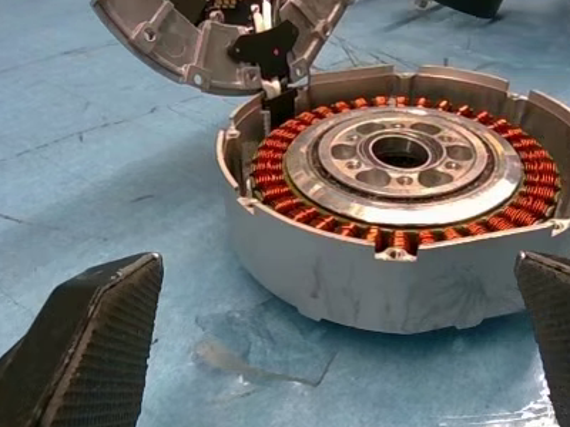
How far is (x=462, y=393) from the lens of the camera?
0.117 meters

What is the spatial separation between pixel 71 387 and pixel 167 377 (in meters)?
0.061

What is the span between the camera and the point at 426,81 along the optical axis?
17.4 cm

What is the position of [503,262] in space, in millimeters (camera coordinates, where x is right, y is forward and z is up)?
(44, 110, -10)

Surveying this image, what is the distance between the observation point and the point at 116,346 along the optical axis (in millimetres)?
79

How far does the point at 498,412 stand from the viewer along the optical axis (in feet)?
0.371

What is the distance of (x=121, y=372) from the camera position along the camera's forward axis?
0.083 m

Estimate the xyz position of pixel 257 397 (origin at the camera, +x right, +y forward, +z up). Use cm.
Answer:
(-0.6, 11.8, -4.0)

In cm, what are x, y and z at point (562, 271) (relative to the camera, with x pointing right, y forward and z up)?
(4.5, 8.9, -1.0)

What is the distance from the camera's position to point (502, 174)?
0.456 feet

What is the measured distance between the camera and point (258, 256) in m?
0.125

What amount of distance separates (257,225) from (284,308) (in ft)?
0.096

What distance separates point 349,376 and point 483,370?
3.0 centimetres

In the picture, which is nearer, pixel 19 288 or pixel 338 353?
pixel 338 353

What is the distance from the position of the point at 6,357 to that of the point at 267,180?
8.5 cm

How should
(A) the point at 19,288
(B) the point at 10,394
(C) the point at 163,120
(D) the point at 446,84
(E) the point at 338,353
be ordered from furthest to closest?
(C) the point at 163,120
(D) the point at 446,84
(A) the point at 19,288
(E) the point at 338,353
(B) the point at 10,394

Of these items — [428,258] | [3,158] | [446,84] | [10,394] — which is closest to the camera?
[10,394]

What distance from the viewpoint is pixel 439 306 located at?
11.4cm

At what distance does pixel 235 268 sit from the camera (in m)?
0.152

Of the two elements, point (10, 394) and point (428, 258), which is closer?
point (10, 394)

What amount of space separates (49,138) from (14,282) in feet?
0.274

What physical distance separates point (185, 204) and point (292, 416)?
8.4 centimetres
